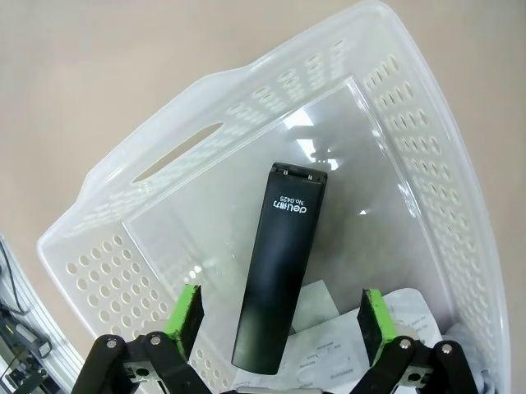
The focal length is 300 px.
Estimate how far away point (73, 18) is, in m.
0.180
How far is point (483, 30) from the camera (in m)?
0.133
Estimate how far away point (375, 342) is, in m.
0.113
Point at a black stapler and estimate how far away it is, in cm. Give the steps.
Position in the image: (279, 263)
Opposite edges: (250, 263), (303, 275)
Size in the image = √((303 - 250)² + (275 - 263)²) = 54 px
Real size ≈ 3.0 cm
Distance = focal length × real size / size in the image = 300 × 3.0 / 54 = 16.7 cm
